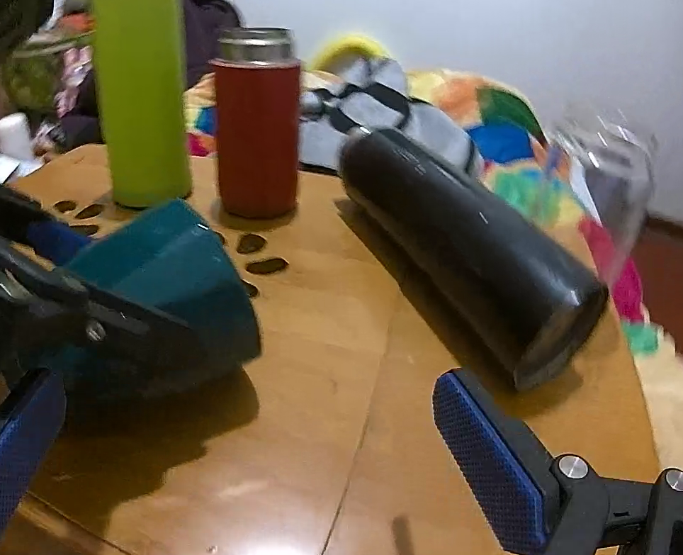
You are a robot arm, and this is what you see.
quick q: the point at (x=168, y=429) farther from cam than the point at (x=234, y=509)? (yes/no)
Yes

quick q: the point at (x=229, y=551) farther from cam than the point at (x=84, y=423)? (yes/no)
No

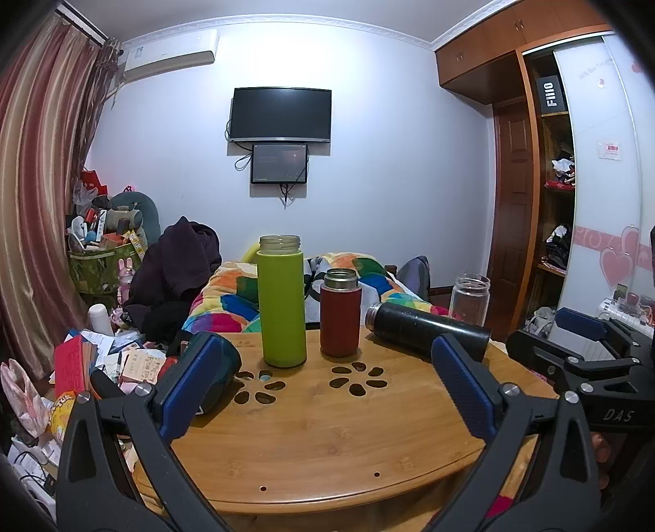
quick q: the point at (x=426, y=470) farther from cam than the point at (x=372, y=165)? (yes/no)
No

quick q: the point at (x=208, y=282) farther from cam than the point at (x=464, y=287)? (yes/no)
Yes

